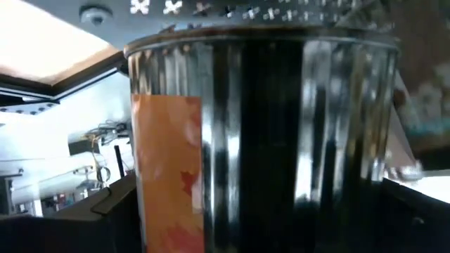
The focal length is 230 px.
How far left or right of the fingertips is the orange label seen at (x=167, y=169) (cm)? 2.6 centimetres to the left to line up with the orange label seen at (x=167, y=169).
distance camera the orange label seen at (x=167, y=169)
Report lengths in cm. Around 5.7 centimetres.
